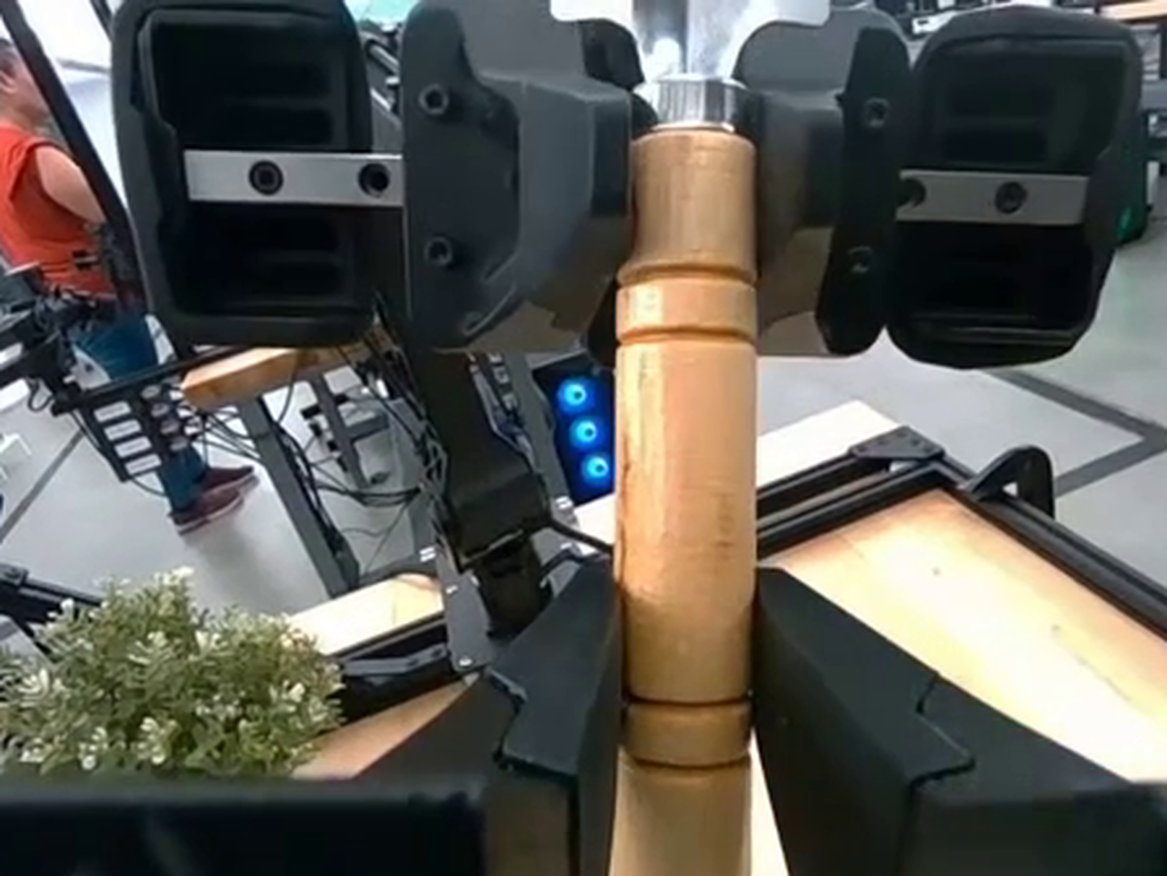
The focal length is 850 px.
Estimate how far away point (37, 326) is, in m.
1.725
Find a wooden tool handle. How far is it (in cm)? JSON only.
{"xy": [687, 274], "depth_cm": 10.2}
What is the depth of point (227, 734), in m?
0.428
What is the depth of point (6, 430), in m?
4.491
